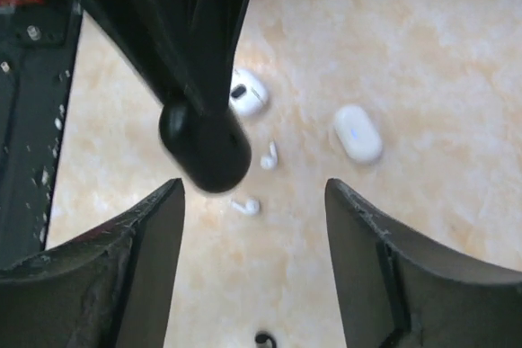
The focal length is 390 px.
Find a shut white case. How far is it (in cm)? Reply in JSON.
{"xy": [358, 133], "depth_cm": 41.5}
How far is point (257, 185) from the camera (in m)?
0.43
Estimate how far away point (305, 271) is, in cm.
40.4
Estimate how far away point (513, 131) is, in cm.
43.2
